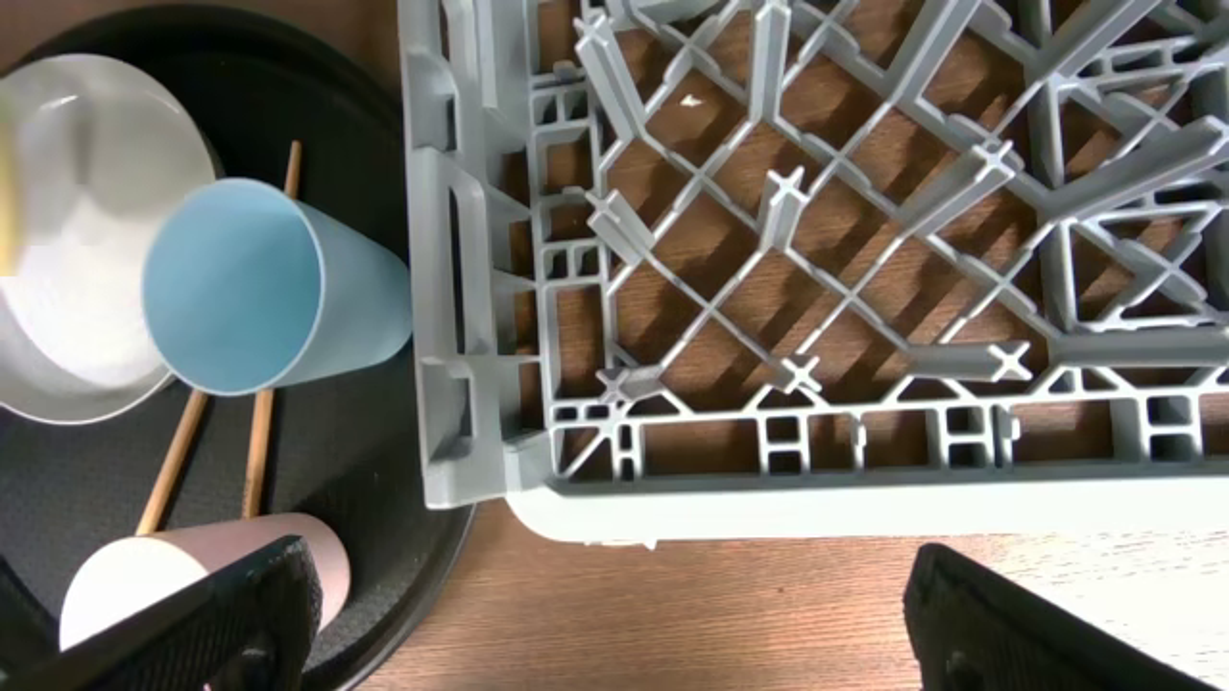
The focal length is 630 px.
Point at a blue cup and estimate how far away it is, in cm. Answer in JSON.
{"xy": [269, 288], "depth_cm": 27.0}
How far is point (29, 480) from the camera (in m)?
0.346
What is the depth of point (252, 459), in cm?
30.9
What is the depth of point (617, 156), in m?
0.267
